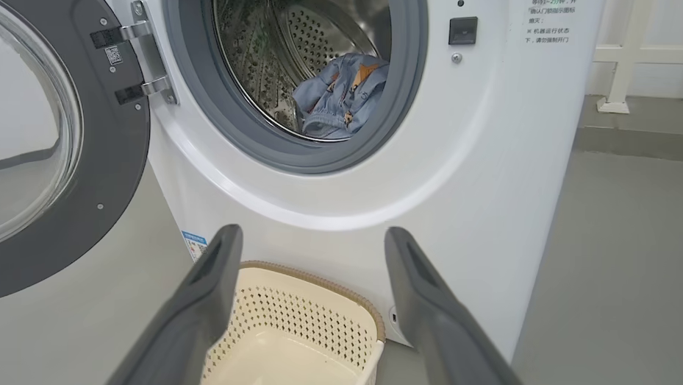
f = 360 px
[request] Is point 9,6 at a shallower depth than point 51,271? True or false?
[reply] true
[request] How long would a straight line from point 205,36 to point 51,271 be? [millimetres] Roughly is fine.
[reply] around 383 millimetres
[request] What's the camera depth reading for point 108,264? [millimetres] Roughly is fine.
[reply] around 764 millimetres
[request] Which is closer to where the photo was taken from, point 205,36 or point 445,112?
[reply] point 445,112
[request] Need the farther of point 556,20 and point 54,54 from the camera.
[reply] point 54,54
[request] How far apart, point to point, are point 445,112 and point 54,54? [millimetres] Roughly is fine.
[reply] around 430 millimetres
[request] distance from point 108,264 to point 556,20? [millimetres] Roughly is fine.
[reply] around 886 millimetres
